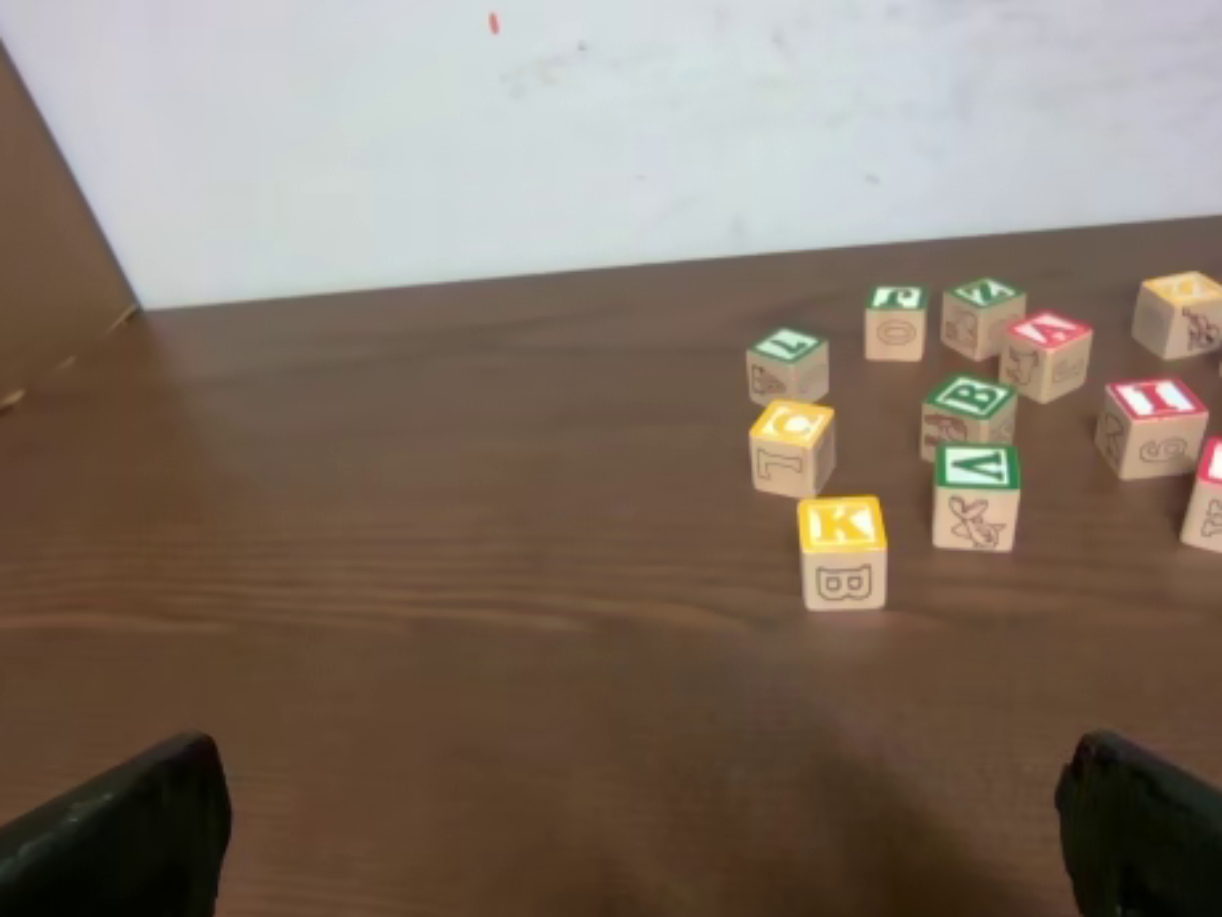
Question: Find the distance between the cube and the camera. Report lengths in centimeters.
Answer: 39.3

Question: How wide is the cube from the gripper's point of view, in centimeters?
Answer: 4.0

